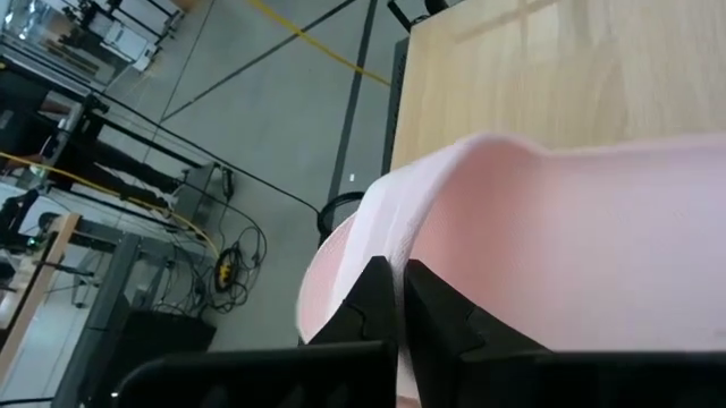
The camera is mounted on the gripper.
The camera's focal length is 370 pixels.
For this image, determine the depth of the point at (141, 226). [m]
The z-distance from the camera to the point at (141, 226) is 2.47 m.

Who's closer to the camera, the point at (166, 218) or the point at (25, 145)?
Between the point at (166, 218) and the point at (25, 145), the one more in the foreground is the point at (25, 145).

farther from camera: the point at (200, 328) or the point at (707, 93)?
Between the point at (200, 328) and the point at (707, 93), the greater distance from the camera belongs to the point at (200, 328).

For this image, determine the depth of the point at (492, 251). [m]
Judging by eye, the point at (492, 251) is 0.14 m from the camera.

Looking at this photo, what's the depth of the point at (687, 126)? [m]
The point at (687, 126) is at a depth of 0.16 m.

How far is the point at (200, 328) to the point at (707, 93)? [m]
The vector from the point at (200, 328) to the point at (707, 93) has a length of 2.31 m.

